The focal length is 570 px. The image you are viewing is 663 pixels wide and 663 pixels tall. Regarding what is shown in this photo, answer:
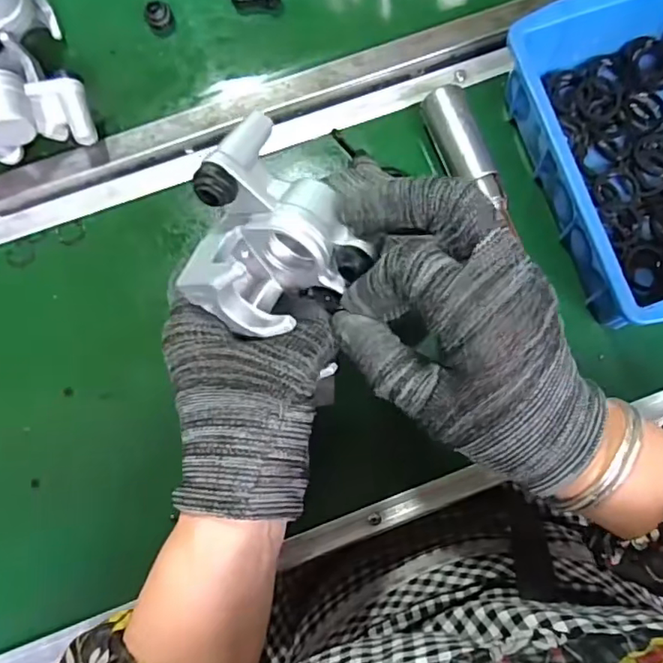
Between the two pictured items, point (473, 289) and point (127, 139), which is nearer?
point (473, 289)

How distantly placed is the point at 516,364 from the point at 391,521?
0.183m

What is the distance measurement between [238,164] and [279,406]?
0.331 ft

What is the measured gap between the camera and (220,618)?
23.9 cm

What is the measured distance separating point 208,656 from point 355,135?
331 mm

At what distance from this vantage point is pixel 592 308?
1.201ft

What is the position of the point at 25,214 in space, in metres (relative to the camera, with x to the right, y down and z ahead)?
(-0.202, -0.077, 0.414)

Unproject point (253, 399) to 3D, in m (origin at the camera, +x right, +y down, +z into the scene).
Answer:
(-0.031, 0.028, 0.238)

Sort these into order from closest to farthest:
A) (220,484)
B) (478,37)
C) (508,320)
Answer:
(508,320)
(220,484)
(478,37)

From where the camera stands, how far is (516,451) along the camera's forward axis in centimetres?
22.7

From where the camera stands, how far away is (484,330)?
20.6cm

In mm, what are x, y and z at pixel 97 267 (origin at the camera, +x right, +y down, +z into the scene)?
(-153, -42, 403)

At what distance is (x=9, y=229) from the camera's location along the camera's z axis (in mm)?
413

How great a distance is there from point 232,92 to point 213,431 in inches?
10.65

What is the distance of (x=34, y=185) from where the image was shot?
1.350ft

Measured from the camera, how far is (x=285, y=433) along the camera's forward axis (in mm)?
238

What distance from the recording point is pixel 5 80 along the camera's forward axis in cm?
37.7

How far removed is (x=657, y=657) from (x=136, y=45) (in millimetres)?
471

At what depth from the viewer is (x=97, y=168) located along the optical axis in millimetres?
411

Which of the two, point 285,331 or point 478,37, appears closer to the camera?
point 285,331

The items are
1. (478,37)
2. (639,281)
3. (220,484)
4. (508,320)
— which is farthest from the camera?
(478,37)

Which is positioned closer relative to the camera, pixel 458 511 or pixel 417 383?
pixel 417 383

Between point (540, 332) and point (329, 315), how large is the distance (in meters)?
0.092
